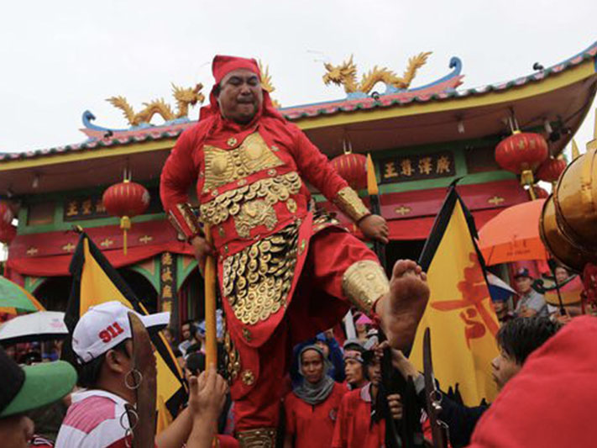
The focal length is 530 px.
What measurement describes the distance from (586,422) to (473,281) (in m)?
2.57

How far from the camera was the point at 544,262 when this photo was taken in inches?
275

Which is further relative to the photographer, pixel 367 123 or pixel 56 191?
pixel 56 191

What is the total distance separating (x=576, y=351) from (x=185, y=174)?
105 inches

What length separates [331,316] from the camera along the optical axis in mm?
2572

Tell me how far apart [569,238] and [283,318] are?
1271mm

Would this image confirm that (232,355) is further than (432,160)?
No

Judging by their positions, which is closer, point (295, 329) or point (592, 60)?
point (295, 329)

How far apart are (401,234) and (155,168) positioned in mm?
3713

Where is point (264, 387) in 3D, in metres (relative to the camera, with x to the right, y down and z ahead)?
(-0.15, 0.75, 2.46)

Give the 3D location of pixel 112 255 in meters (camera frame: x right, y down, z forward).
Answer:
(-2.84, 0.47, 8.13)

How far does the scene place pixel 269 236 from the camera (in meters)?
2.53

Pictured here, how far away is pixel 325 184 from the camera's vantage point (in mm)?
2826

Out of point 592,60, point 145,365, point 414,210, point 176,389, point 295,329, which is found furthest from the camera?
point 414,210

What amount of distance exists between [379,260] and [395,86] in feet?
22.2

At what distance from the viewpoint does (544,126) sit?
7.38 m

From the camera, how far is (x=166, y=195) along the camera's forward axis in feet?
9.88

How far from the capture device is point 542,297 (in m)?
5.01

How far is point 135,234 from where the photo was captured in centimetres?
830

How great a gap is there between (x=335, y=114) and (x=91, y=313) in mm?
5600

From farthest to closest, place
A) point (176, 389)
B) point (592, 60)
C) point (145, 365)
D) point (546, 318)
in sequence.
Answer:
point (592, 60)
point (176, 389)
point (546, 318)
point (145, 365)

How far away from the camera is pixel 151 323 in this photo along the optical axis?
232cm

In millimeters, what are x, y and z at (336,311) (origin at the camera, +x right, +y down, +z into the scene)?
(181, 419, 2564)
